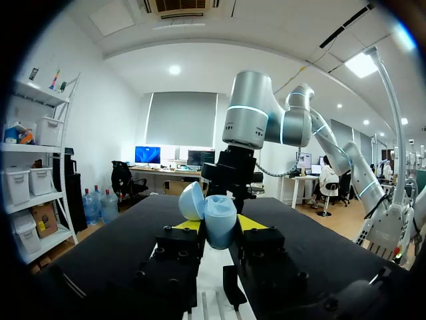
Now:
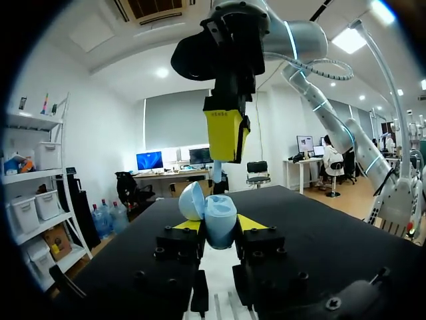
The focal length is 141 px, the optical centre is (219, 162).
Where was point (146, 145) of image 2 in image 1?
[147, 139]
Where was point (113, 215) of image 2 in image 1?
[103, 203]
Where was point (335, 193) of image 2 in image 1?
[326, 213]
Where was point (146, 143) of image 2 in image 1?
[147, 137]
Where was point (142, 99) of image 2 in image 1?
[149, 93]
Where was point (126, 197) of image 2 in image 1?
[119, 186]
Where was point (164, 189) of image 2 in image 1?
[157, 185]
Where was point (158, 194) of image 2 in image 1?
[151, 189]
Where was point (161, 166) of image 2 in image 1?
[158, 162]
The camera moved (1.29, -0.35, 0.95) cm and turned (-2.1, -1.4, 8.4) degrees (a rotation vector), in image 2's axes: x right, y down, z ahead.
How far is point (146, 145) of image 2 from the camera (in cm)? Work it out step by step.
In image 1: (147, 139)
Lens distortion: too large to triangulate
Depth ~ 277.3 cm
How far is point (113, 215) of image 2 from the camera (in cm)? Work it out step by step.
In image 1: (103, 203)
Lens distortion: too large to triangulate
Depth ~ 134.0 cm
